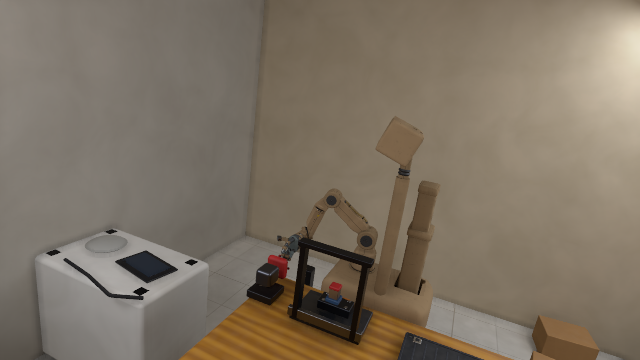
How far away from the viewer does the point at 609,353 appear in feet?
8.419

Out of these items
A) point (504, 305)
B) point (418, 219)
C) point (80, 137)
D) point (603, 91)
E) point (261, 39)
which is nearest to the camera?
point (418, 219)

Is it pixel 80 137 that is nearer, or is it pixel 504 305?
pixel 80 137

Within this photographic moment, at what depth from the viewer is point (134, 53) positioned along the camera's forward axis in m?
2.030

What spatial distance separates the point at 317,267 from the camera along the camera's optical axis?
125.70 inches

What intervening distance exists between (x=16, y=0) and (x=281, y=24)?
73.79 inches

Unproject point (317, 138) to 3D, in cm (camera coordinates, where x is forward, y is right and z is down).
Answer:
(310.2, -2.1, -35.3)

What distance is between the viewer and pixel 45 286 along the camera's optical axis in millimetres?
1793

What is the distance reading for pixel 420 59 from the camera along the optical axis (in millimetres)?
2658

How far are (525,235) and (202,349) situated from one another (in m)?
2.372

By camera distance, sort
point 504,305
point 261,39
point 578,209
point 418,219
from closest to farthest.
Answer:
point 418,219, point 578,209, point 504,305, point 261,39

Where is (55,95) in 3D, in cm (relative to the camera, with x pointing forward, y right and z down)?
(170.0, -123.3, -39.4)

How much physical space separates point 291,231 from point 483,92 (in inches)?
77.61

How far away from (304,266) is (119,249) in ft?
3.977

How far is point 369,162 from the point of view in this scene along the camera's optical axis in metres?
2.966

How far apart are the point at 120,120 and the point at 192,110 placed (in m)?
0.573

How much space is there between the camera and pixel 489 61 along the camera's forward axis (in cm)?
249.0

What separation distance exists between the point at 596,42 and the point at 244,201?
290.2 centimetres

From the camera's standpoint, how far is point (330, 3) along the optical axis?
2829 mm

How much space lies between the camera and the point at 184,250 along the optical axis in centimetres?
281.0

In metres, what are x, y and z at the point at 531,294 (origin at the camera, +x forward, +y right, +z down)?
(2.688, 1.558, 0.844)

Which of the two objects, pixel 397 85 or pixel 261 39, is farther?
pixel 261 39
